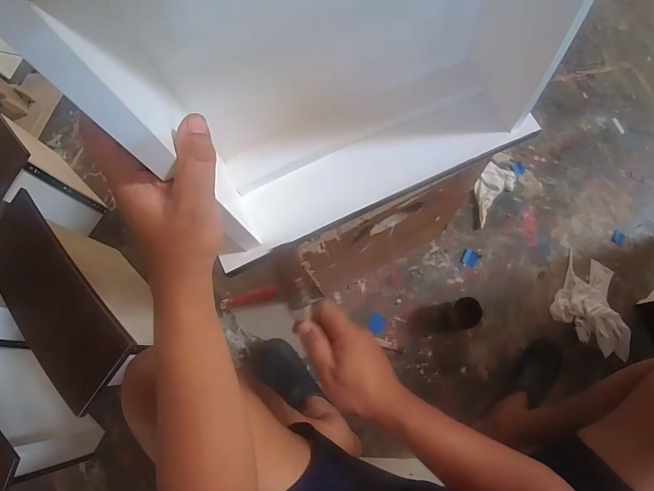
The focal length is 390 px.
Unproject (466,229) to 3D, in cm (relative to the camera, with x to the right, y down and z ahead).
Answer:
(33.0, -3.9, 87.9)

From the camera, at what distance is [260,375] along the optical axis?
0.859 meters

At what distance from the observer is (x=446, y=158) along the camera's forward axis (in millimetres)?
423

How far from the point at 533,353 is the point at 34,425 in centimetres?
116.9

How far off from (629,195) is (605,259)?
0.799 feet

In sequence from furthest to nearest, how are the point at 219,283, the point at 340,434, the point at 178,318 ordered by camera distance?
the point at 219,283, the point at 340,434, the point at 178,318

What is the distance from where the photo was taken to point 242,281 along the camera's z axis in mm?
871

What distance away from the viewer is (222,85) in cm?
41.6

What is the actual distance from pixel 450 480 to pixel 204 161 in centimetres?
37.4

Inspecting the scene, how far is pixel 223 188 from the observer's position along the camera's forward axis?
41.6 centimetres

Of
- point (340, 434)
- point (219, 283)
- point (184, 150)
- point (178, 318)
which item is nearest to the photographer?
point (184, 150)

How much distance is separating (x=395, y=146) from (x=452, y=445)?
0.325 m

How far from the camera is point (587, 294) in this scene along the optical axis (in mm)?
797

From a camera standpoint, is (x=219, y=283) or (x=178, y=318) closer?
(x=178, y=318)

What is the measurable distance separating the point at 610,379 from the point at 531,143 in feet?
2.170

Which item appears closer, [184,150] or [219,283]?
[184,150]

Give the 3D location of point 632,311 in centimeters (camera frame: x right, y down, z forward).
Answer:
(82.5, 16.1, 78.8)

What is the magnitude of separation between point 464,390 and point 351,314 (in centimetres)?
30.6

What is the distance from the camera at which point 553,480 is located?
308mm

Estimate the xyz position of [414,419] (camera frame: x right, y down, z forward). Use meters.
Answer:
(0.090, 0.173, 0.355)

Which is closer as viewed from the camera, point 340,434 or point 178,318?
point 178,318

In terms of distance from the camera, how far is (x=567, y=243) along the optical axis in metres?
0.846

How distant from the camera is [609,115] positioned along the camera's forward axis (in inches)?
37.33
